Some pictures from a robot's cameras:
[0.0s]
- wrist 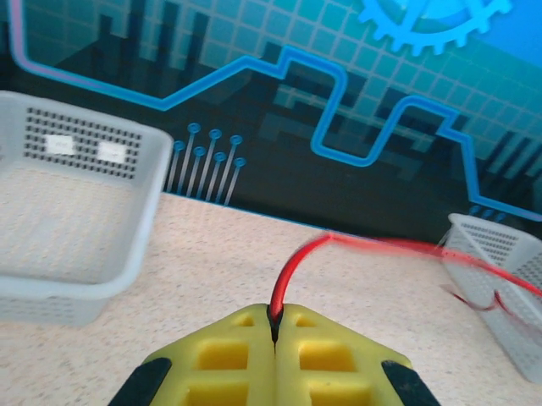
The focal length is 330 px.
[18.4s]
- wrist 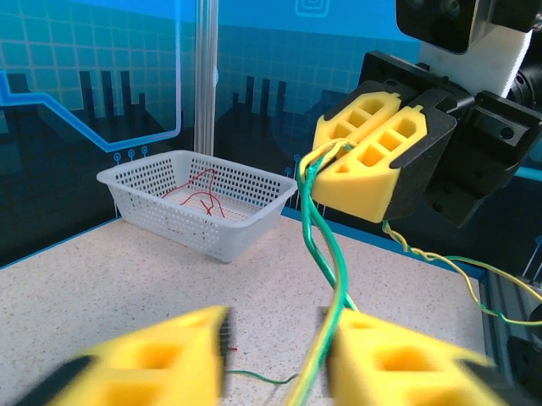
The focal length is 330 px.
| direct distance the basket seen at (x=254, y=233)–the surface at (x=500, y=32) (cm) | 51.3 |
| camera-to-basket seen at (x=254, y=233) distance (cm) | 62.3 |
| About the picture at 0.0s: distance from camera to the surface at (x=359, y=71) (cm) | 52.8 |
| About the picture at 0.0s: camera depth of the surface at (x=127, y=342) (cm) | 35.0 |
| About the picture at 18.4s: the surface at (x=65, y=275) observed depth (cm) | 52.3 |
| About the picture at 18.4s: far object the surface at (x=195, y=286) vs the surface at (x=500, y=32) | surface at (x=195, y=286) |
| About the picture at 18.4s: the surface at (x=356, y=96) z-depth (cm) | 17.3 |
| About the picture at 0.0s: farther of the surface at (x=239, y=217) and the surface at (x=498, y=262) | surface at (x=498, y=262) |
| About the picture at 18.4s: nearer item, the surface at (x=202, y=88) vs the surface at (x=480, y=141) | surface at (x=480, y=141) |
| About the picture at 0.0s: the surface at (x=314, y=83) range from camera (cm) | 53.1 |
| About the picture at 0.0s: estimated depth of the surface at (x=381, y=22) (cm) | 49.1 |
